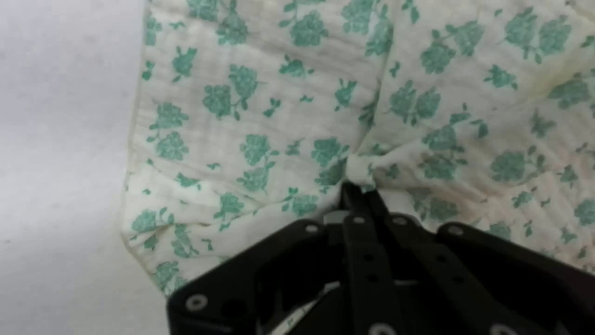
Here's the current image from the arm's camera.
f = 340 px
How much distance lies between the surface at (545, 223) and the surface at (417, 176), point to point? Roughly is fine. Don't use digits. Seven centimetres.
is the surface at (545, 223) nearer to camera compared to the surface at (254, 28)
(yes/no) No.
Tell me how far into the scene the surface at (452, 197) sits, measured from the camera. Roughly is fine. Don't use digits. Sixteen centimetres.
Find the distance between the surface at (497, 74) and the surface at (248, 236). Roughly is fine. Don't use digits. Thirteen centimetres.
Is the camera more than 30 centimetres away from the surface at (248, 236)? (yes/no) No.
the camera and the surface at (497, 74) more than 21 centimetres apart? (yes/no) No.
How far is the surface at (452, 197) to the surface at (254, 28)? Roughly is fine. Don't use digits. Twelve centimetres.
